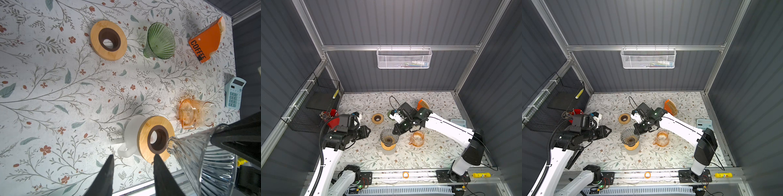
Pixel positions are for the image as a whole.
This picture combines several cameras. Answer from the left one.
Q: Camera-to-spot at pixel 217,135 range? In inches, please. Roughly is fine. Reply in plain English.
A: The camera is separated from the spot at pixel 217,135 by 7 inches.
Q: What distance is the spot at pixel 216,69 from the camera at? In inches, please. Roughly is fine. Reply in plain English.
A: The range from the camera to the spot at pixel 216,69 is 21 inches.
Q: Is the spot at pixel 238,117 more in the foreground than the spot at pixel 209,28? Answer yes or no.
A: No
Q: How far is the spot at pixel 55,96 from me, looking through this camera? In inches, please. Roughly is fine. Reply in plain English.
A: From where the picture was taken, the spot at pixel 55,96 is about 10 inches away.
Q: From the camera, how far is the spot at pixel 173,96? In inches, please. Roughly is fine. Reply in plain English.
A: The depth of the spot at pixel 173,96 is 16 inches.
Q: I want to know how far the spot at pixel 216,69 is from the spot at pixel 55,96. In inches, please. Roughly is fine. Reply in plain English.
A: A string stretched from the spot at pixel 216,69 to the spot at pixel 55,96 would measure 26 inches.
